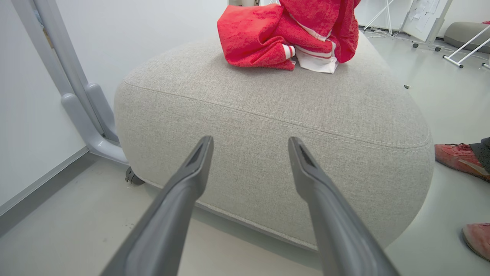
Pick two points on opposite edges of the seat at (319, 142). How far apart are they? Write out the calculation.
Real size: about 50.5 cm
Opposite edges: (121, 146), (431, 141)
Size in pixels = sqrt((431 - 121)^2 + (146 - 141)^2) = 310 px
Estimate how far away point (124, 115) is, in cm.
32.8
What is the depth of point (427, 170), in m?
0.227
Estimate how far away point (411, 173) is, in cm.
22.2
